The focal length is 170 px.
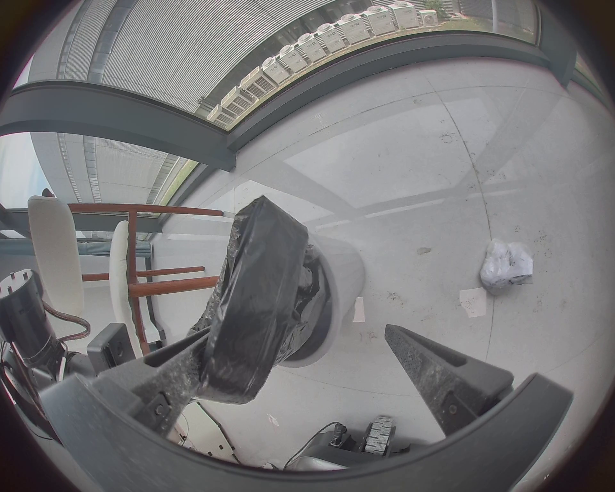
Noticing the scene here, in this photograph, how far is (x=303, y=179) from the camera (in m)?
0.482

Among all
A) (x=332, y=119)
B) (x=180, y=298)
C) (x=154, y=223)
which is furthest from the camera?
(x=154, y=223)

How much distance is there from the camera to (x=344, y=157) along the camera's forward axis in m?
0.411

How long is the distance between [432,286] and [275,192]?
1.718 feet

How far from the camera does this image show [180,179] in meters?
0.920

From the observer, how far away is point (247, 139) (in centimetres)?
60.5

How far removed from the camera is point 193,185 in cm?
86.9

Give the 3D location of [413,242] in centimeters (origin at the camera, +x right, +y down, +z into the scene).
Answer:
(23.7, -1.1, 33.2)

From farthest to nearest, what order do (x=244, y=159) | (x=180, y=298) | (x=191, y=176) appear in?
(x=180, y=298)
(x=191, y=176)
(x=244, y=159)

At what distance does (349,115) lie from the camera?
0.397 m

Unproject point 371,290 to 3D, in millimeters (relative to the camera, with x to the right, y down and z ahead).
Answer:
(157, 104, 382)

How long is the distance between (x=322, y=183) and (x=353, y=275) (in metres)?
0.276

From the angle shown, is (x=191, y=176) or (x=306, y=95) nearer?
(x=306, y=95)

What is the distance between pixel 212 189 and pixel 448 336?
109.2 cm

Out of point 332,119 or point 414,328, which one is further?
point 332,119

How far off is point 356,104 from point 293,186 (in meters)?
0.316

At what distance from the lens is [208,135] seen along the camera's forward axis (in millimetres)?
555

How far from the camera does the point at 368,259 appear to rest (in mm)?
386

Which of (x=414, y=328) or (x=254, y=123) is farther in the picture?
(x=254, y=123)

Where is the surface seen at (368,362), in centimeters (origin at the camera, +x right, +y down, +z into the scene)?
(16.8, 31.2, 37.7)

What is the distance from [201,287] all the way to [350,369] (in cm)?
45.9

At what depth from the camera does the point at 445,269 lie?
293mm

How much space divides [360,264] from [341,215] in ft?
0.447
